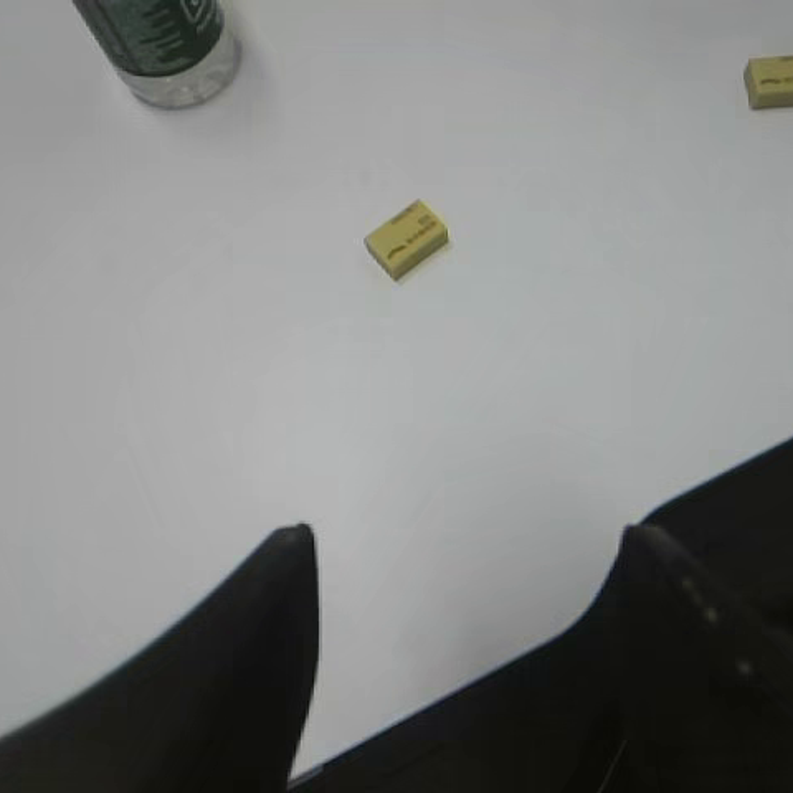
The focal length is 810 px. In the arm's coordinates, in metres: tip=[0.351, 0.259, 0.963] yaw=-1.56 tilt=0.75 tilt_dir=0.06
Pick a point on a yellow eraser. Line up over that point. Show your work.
Yellow eraser: pixel (417, 232)
Where the gripper would land: (480, 661)
Gap right in the picture ≈ -0.026 m
Gap up in the picture ≈ 0.177 m
Picture right, in the arm's axes = (cos(yaw), sin(yaw)) = (cos(-1.56), sin(-1.56)) = (0.011, -1.000)
Picture up, in the arm's axes = (-sin(yaw), cos(yaw)) = (1.000, 0.011)
Move = gap right × picture right + gap up × picture up = -0.026 × (0.011, -1.000) + 0.177 × (1.000, 0.011) = (0.177, 0.028) m
New position = tip + move = (0.351, 0.259) + (0.177, 0.028) = (0.528, 0.287) m
Length of the move = √(0.177² + 0.028²) = 0.179 m
Lined up before moving (within 0.02 m)? 0.179 ≥ 0.02, so no
